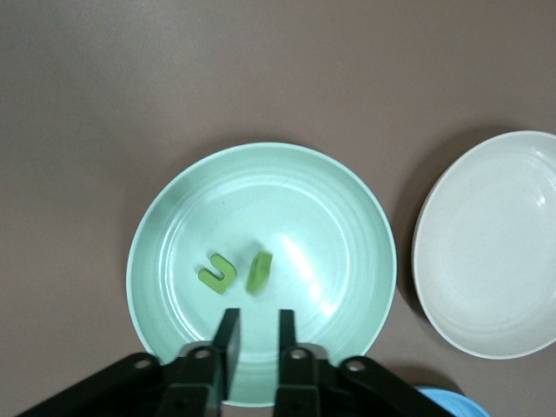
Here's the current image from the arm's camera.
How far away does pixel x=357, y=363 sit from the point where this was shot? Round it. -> Around 11 centimeters.
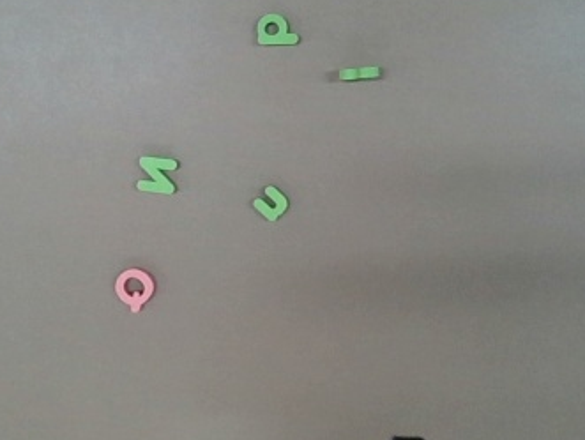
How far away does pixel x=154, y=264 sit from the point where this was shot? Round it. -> Around 59 centimeters.
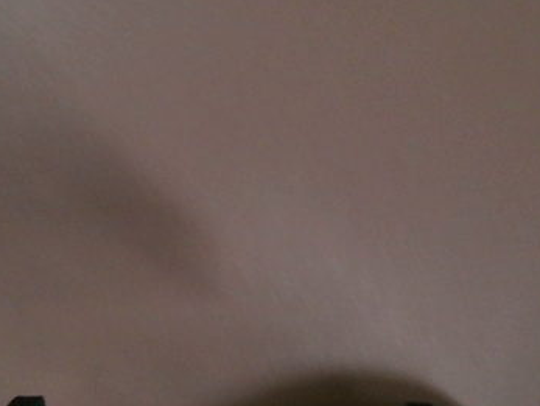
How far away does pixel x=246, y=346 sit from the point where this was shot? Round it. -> Around 24 centimeters.
